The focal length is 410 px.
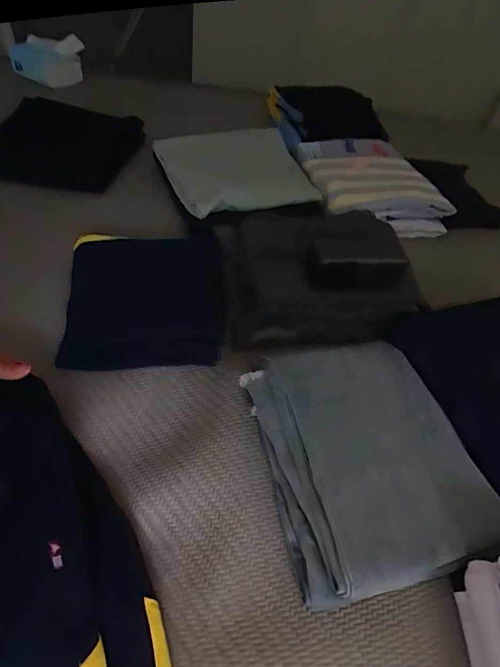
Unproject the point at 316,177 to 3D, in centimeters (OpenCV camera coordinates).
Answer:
(13.6, -31.8, 83.3)

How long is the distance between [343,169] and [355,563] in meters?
0.709

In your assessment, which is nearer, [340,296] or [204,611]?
[204,611]

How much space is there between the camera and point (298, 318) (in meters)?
0.563

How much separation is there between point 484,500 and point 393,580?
0.457 ft

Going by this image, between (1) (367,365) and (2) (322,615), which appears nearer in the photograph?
(2) (322,615)

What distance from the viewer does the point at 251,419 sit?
485 mm

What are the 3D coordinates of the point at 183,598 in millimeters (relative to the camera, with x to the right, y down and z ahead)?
(-61, 243, 373)

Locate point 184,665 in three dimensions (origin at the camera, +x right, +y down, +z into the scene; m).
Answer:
(-0.055, 0.277, 0.340)

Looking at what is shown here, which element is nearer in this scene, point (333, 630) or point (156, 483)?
point (333, 630)

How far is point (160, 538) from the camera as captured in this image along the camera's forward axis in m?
0.404

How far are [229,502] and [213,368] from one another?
6.66 inches

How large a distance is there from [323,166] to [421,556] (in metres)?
0.725

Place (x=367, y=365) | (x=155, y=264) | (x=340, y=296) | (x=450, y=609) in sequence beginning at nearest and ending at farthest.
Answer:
(x=450, y=609), (x=367, y=365), (x=340, y=296), (x=155, y=264)

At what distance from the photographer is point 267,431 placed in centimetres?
45.2

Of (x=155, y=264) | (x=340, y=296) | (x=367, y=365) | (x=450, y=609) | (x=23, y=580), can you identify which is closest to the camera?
(x=23, y=580)

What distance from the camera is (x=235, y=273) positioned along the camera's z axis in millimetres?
599

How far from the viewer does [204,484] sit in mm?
432

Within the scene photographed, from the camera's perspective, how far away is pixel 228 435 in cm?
46.9

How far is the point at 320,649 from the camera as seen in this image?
13.99 inches

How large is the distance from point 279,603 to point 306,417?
0.181 metres

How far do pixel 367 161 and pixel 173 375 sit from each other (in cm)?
61.6

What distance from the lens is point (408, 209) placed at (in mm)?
758
